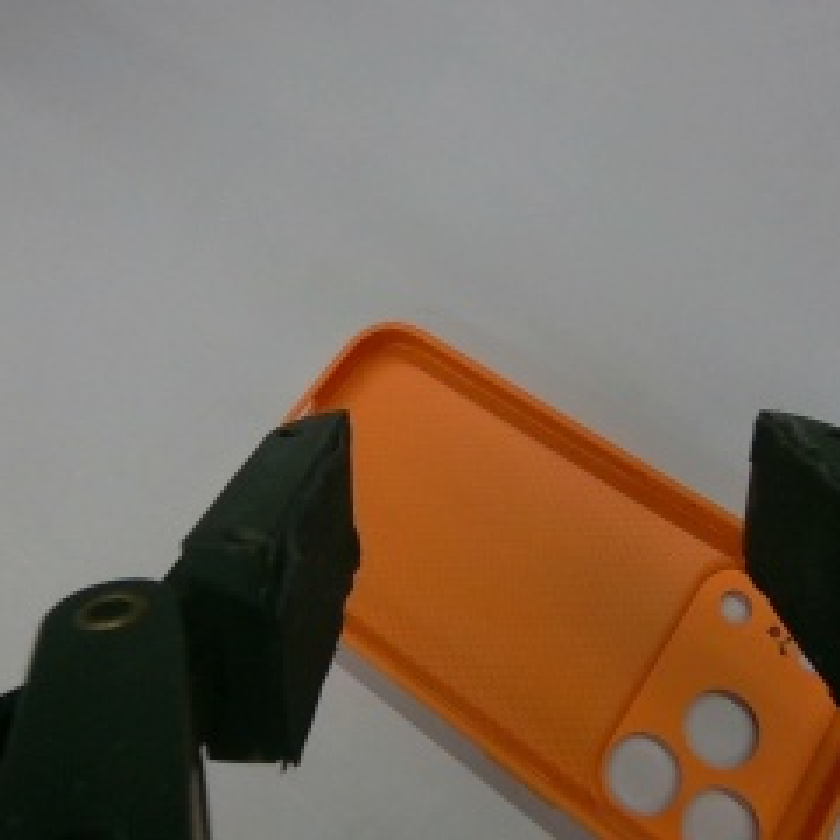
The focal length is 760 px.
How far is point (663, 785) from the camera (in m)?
0.167
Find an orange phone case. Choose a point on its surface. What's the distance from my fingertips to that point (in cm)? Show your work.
Where the fingertips would meet: at (545, 463), depth ~ 11.2 cm
Orange phone case: at (551, 579), depth ~ 18.4 cm
Forward = object depth - fingertip depth = 18.4 - 11.2 = 7.2 cm
Right of the fingertips ~ 0.7 cm
Down from the fingertips ~ 3.2 cm
Total distance = sqrt(forward**2 + right**2 + down**2) = sqrt(7.2**2 + 0.7**2 + 3.2**2) = 7.9 cm
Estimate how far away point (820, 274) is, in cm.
21.3
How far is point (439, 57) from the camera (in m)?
0.250
